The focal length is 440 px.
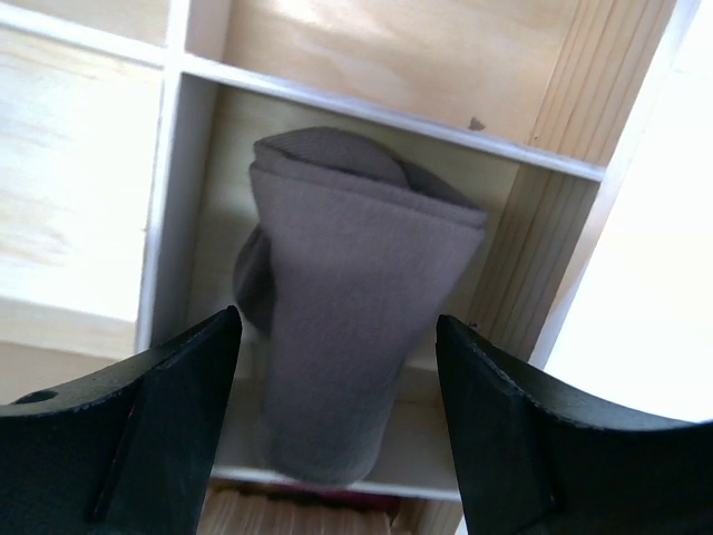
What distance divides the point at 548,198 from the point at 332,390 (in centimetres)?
8.7

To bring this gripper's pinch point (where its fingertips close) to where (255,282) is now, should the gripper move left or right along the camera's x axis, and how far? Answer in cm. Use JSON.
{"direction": "left", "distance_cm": 2.5}

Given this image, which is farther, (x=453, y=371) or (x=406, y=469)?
(x=406, y=469)

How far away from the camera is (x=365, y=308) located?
0.365ft

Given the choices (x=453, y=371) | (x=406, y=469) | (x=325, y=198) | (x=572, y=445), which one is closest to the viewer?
(x=572, y=445)

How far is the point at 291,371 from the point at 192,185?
0.203 ft

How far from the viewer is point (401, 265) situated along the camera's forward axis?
0.11 m

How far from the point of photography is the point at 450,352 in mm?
129

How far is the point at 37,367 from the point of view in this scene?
151 mm

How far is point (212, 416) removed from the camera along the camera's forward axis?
0.399ft

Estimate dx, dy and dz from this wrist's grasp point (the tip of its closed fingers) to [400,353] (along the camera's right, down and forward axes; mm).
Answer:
(18, 5, -30)

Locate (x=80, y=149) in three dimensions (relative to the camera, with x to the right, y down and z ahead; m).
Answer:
(-0.088, -0.039, 0.138)

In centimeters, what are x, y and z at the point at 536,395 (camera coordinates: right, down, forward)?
(3.4, 2.3, 8.1)

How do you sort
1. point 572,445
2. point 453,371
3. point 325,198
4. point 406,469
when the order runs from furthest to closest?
1. point 406,469
2. point 453,371
3. point 325,198
4. point 572,445

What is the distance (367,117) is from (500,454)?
0.254 feet

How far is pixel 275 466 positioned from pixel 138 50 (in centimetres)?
11.5

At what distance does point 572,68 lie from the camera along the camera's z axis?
5.30 inches

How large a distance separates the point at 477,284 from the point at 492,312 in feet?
0.06

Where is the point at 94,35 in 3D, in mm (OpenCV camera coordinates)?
(-55, -49, 90)

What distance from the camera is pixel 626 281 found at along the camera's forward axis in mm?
175

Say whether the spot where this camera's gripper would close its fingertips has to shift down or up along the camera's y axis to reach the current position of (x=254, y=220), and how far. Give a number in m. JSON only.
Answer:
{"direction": "up", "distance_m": 0.035}

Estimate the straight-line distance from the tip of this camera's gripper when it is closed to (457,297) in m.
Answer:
0.05

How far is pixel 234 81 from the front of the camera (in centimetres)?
9.5

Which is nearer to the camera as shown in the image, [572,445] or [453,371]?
[572,445]

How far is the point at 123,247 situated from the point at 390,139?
9.9 centimetres

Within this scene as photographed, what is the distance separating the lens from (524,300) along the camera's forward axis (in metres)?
0.14

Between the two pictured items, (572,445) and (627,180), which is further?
(627,180)
